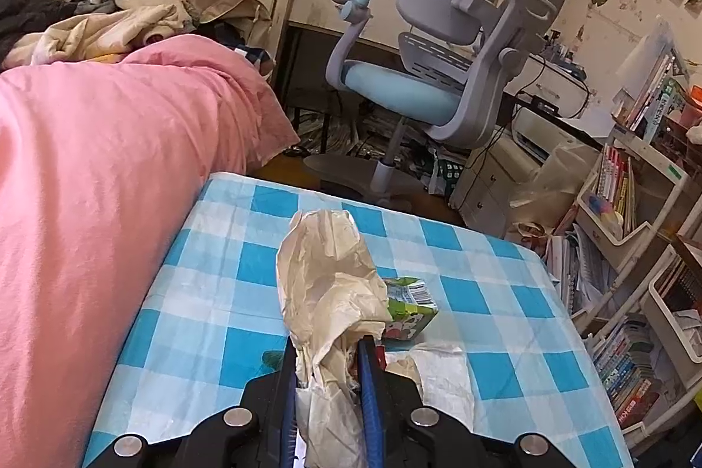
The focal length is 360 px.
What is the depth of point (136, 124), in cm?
39.0
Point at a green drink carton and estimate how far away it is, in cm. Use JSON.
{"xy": [410, 307], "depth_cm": 30.1}
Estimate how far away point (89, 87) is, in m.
0.424
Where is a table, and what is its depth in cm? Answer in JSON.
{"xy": [224, 297], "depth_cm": 30.6}
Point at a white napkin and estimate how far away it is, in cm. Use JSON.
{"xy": [439, 374], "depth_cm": 29.9}
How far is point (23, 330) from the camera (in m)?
0.170
